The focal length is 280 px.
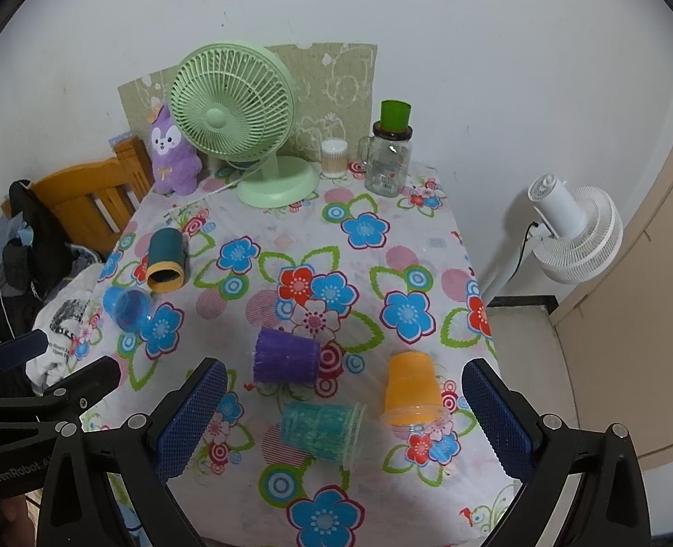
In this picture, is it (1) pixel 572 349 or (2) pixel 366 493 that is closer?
(2) pixel 366 493

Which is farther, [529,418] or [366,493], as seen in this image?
[366,493]

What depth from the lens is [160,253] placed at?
1.282 feet

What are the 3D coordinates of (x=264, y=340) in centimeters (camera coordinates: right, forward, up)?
(-7.9, 29.4, -7.2)

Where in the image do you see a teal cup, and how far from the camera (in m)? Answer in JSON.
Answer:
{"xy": [321, 432], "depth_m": 0.241}

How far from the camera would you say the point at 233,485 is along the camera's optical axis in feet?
0.813

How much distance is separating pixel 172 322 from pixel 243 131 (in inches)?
12.04

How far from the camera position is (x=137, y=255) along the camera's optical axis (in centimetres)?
46.5

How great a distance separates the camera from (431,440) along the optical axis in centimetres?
28.3

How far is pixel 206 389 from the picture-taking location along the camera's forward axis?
9.3 centimetres

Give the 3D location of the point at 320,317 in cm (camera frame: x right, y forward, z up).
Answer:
(-2.2, 38.8, -6.1)

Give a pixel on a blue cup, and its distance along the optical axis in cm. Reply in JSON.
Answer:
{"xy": [126, 308], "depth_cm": 35.6}

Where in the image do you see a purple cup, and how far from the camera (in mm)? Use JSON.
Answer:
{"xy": [287, 356], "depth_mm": 293}

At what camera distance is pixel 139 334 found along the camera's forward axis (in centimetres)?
36.4

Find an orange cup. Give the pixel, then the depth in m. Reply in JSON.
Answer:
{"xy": [411, 391], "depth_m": 0.268}

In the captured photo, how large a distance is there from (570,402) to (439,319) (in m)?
1.244

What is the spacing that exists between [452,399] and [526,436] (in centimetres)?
29.4

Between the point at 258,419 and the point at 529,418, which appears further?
the point at 258,419

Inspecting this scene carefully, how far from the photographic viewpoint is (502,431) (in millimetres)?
71

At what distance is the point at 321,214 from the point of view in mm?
516

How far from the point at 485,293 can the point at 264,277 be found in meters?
0.790
